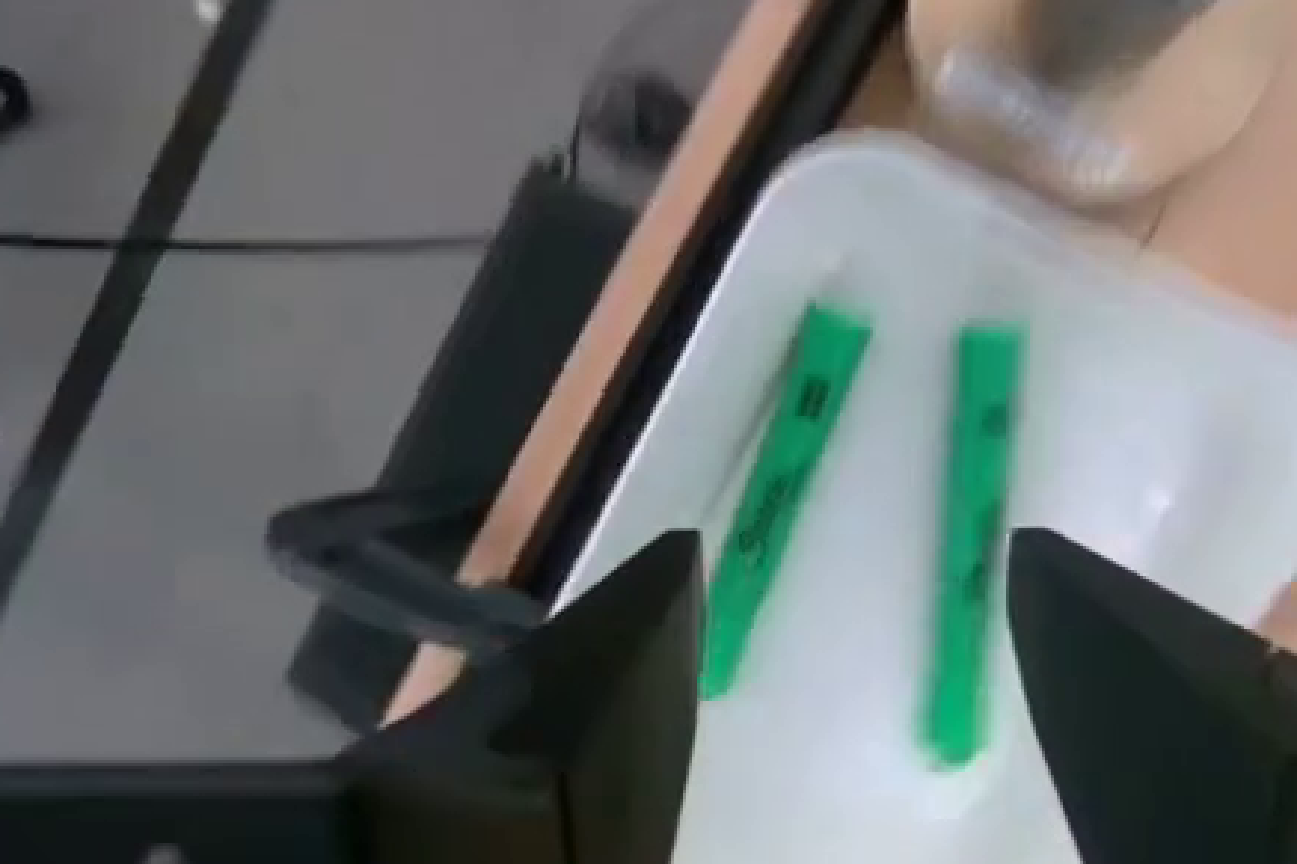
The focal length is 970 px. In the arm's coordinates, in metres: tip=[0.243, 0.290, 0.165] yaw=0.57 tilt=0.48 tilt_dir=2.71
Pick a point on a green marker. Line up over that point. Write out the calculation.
Green marker: pixel (832, 342)
Spot straight below the gripper: (970, 512)
Error right in the picture ≈ -0.035 m
Error up in the picture ≈ 0.045 m
Picture right, in the arm's axes = (cos(yaw), sin(yaw)) = (cos(0.57), sin(0.57)) = (0.842, 0.540)
Picture up, in the arm's axes = (-sin(yaw), cos(yaw)) = (-0.540, 0.842)
Move = error right * picture right + error up * picture up = -0.035 * (0.842, 0.540) + 0.045 * (-0.540, 0.842) = (-0.054, 0.019) m
Target = tip + move = (0.243, 0.290) + (-0.054, 0.019) = (0.189, 0.309) m
Distance to move = sqrt((-0.054)^2 + 0.019^2) = 0.057 m
Lined up before moving (within 0.02 m)? 0.057 >= 0.02, so no
